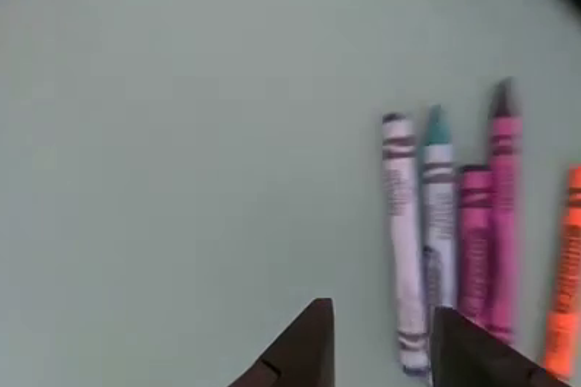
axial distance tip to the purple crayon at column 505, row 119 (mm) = 54
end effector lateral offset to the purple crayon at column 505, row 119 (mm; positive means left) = -39
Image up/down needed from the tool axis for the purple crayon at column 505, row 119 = up
